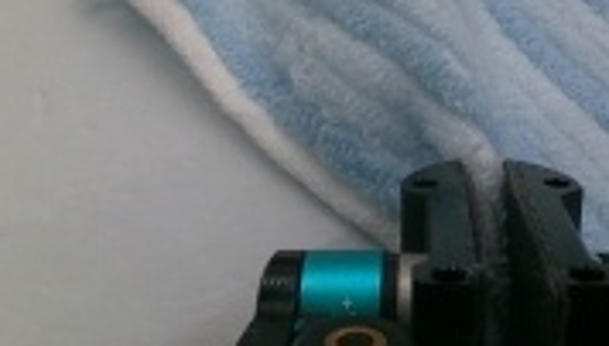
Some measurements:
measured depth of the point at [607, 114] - 0.129 metres
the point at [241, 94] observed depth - 0.116 metres
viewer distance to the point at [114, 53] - 0.141 metres
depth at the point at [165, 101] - 0.133 metres
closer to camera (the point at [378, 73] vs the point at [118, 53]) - the point at [378, 73]
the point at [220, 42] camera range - 0.122 metres
